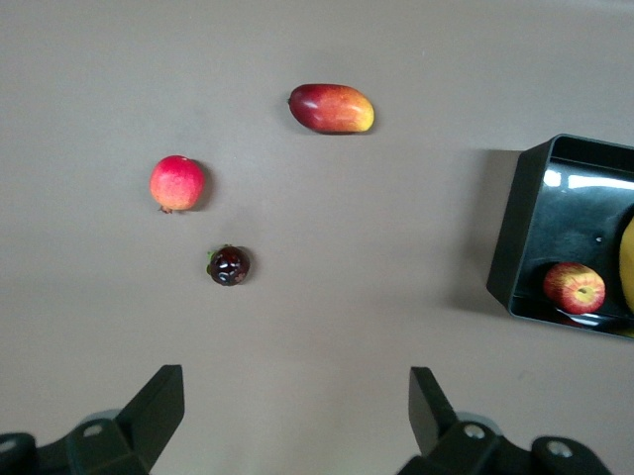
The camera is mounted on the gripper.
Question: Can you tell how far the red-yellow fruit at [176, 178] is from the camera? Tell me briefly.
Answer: Looks like 53 centimetres.

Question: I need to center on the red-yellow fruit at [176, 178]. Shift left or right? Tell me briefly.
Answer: Left.

